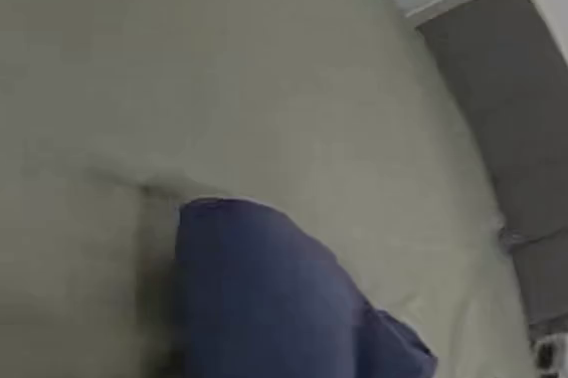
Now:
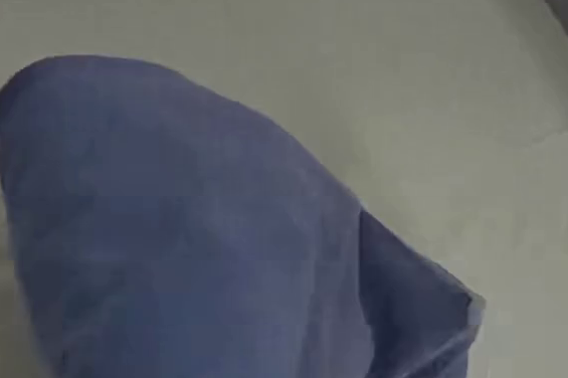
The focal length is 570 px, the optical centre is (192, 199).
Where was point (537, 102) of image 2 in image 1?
[441, 211]
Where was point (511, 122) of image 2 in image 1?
[412, 214]
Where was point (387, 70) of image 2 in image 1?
[304, 110]
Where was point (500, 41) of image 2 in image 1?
[419, 147]
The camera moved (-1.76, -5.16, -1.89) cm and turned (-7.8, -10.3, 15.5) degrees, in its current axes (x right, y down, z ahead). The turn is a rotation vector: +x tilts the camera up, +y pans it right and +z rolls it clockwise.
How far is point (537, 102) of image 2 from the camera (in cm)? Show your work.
Match in image 1: (441, 211)
Lens distortion: too large to triangulate
Depth by eye ≈ 62.8 cm
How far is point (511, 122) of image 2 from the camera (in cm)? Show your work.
Match in image 1: (412, 214)
Lens distortion: too large to triangulate
Depth by eye ≈ 52.6 cm
